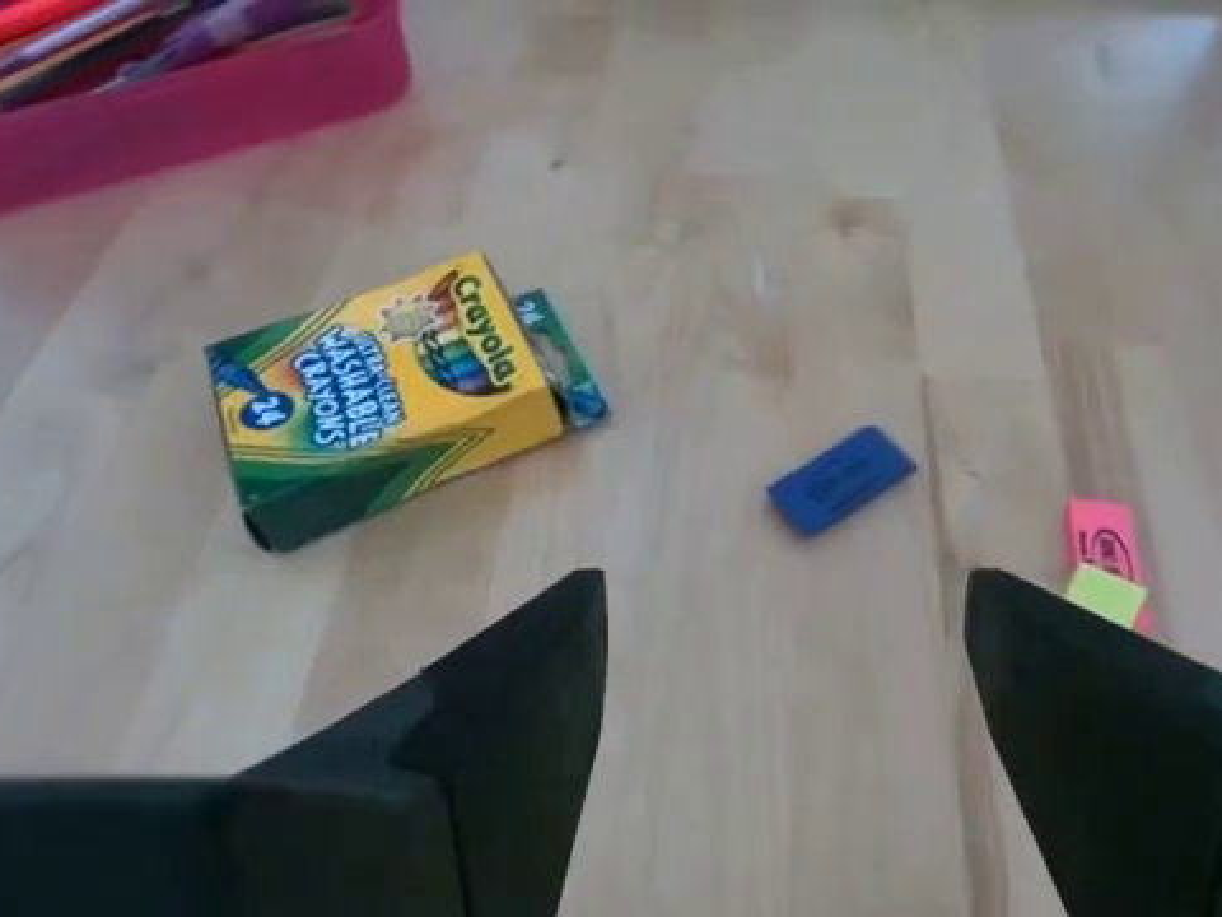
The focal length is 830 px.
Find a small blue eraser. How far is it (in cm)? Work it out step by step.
Location: (854, 472)
Opposite edges: (825, 453), (859, 507)
Size in the image = sqrt((859 - 825)^2 + (507 - 453)^2) = 64 px
Physical size ≈ 2.2 cm
Depth = focal length * physical size / size in the image = 830 * 2.2 / 64 = 28.5 cm
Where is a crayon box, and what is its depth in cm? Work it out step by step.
Location: (400, 385)
Opposite edges: (229, 456), (559, 320)
Size in the image = sqrt((559 - 229)^2 + (456 - 320)^2) = 357 px
Physical size ≈ 12.0 cm
Depth = focal length * physical size / size in the image = 830 * 12.0 / 357 = 27.9 cm
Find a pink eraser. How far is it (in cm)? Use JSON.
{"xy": [1103, 543], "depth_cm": 25.7}
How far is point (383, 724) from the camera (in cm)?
6.6
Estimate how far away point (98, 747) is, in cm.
22.7
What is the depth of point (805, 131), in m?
0.38
